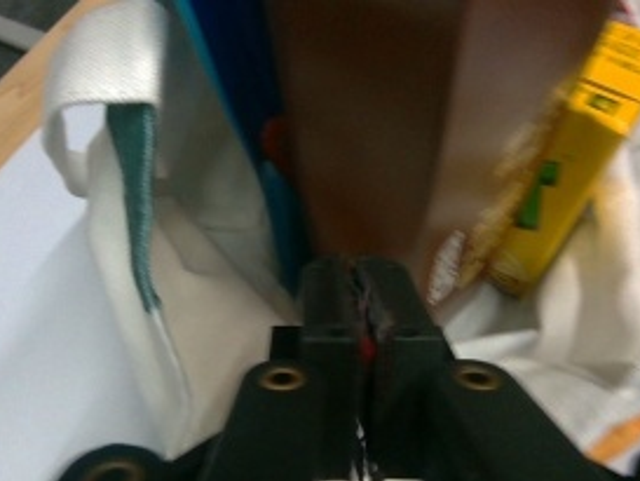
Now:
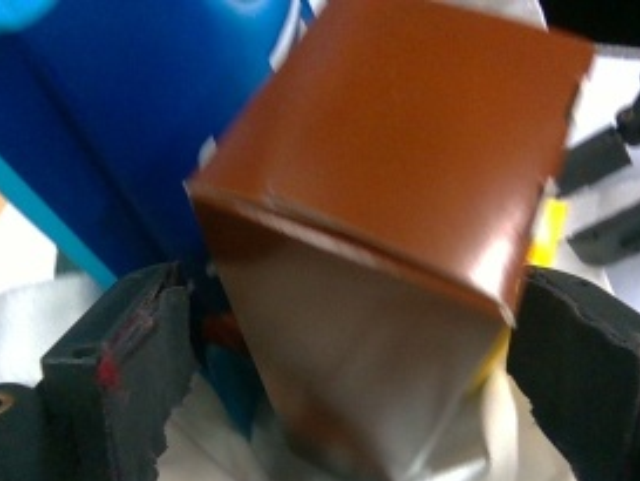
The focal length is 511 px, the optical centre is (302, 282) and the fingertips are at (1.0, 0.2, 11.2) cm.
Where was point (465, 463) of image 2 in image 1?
[511, 332]
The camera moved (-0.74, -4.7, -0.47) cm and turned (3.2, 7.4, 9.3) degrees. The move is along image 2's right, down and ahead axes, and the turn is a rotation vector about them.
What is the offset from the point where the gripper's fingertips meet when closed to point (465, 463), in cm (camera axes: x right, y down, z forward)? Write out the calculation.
In image 1: (511, 332)
Lens distortion: small
With the camera's turn undone = (511, 332) rotated by (-3.2, -7.4, -9.3) degrees = (446, 330)
Disparity in y = 330 - 463 = -133 px
Pixels from centre = 330 - 282 = 48 px
Depth = (focal length * move down - pixels from centre * move ahead) / disparity = (511 * (-4.7) - 48 * (-0.47)) / (-133) = (-2401.7 - (-22.56)) / (-133) = -2379.14 / (-133) = 17.9 cm
Right of the camera = (x - centre x) * depth / focal length = (465 - 302) * 17.9 / 511 = 5.7 cm
Down from the camera = (y - centre y) * depth / focal length = (463 - 282) * 17.9 / 511 = 6.3 cm
From the fingertips = (right, down, depth) - fingertips = (5.7, 6.3, 17.9) - (1.0, 0.2, 11.2) = (4.7, 6.1, 6.7) cm
Between the fingers? no
